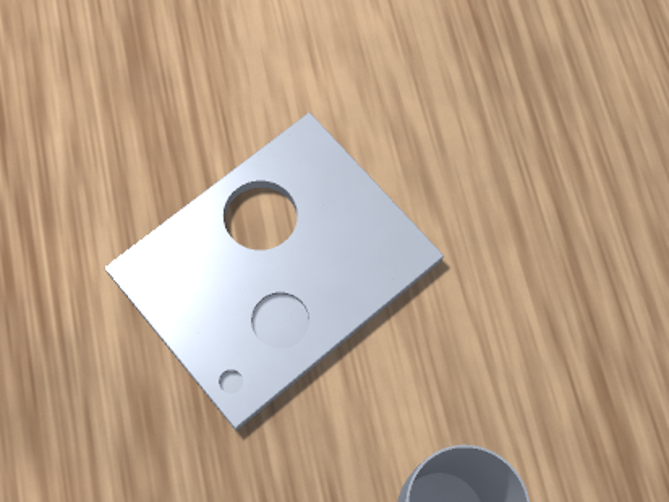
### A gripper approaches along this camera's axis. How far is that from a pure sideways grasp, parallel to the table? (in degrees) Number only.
71

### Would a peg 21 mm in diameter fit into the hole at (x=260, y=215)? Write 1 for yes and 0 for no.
1

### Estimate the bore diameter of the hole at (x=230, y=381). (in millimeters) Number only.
12

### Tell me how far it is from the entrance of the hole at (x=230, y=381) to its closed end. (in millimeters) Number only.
4

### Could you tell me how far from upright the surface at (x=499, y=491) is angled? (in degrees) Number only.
3

